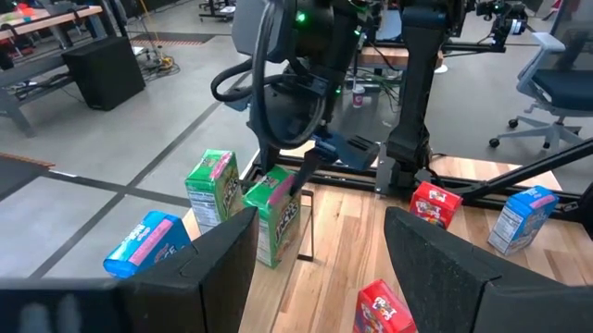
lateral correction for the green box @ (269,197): left
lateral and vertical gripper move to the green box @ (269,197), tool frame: left: 1.7 in / down: 3.5 in
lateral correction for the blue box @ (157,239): left
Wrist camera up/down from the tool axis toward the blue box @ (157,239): down
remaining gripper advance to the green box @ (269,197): 8.2 in
